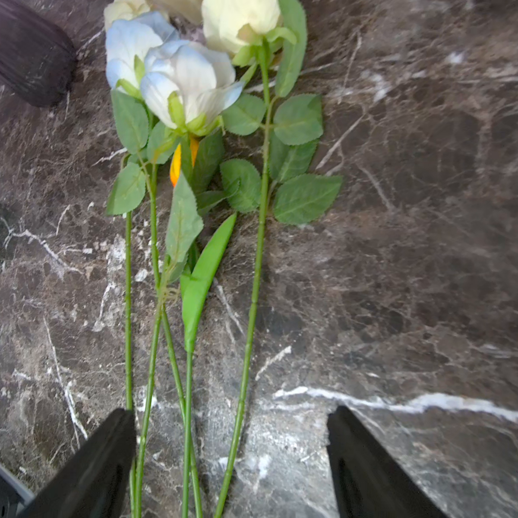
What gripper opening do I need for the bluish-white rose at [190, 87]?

About 2.7 in.

